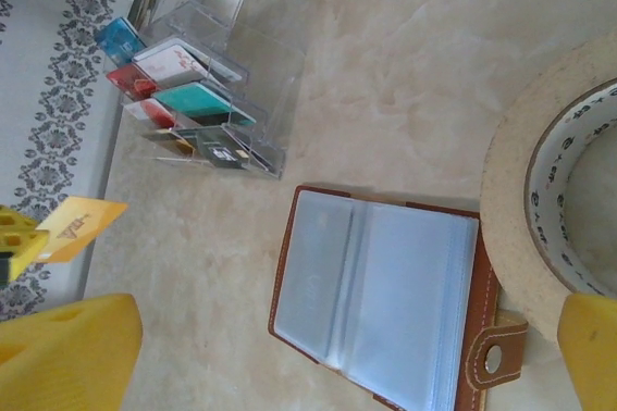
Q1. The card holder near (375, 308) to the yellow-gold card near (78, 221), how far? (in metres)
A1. Around 0.264 metres, point to point.

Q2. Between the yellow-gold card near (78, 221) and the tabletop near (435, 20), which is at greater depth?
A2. The yellow-gold card is the more distant one.

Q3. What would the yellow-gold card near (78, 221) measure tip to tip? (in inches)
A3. 2.7 inches end to end.

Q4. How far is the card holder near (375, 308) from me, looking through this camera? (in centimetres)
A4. Maybe 22.5 centimetres.

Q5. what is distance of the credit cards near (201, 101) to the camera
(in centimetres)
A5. Close to 32.8 centimetres.

